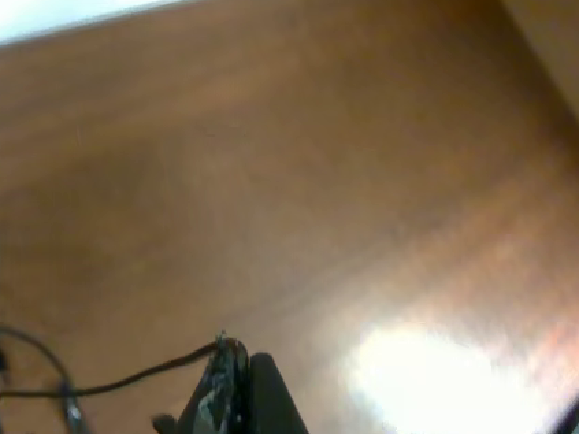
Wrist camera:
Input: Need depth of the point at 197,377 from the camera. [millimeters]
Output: It's about 443 mm away.
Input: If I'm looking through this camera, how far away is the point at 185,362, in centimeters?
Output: It's about 44.2 cm away.
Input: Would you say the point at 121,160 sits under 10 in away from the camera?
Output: nope
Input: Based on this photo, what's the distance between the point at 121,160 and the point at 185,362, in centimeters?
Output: They're about 22.4 cm apart.
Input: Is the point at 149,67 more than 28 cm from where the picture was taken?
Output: yep
